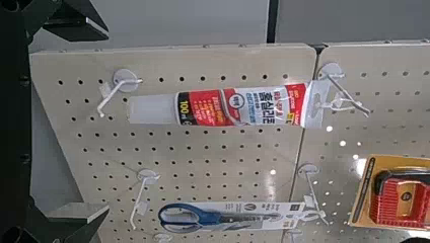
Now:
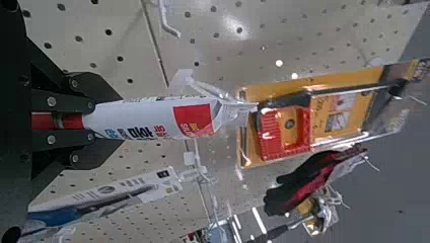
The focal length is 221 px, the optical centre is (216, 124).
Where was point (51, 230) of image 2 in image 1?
[192, 226]
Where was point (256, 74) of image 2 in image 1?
[372, 146]
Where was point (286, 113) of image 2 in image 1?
[406, 186]
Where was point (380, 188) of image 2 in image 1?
out of view
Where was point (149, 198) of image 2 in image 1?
[267, 227]
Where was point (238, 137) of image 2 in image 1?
[358, 195]
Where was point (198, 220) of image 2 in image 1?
out of view
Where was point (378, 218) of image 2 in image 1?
out of view
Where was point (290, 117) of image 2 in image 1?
[408, 191]
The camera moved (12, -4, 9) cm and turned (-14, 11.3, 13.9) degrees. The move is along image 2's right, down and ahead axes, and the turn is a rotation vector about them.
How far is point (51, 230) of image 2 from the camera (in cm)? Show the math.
In image 1: (192, 226)
Lens distortion: small
Corrected for the turn = (192, 226) rotated by (14, -11.3, -13.9) degrees = (169, 176)
Parallax in x = 169 - 51 = 118 px
Pixels from centre = 169 - 216 = -47 px
Depth = (focal length · move right - pixels from centre · move ahead) / parallax = (221 · 12 - (-47) · 9) / 118 = (2652 - (-423)) / 118 = 3075 / 118 = 26.1 cm
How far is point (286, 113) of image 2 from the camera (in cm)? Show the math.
In image 1: (406, 186)
Lens distortion: small
Corrected for the turn = (406, 186) rotated by (14, -11.3, -13.9) degrees = (341, 91)
Parallax in x = 341 - 286 = 55 px
Pixels from centre = 341 - 216 = 125 px
Depth = (focal length · move right - pixels from centre · move ahead) / parallax = (221 · 12 - 125 · 9) / 55 = (2652 - 1125) / 55 = 1527 / 55 = 27.8 cm
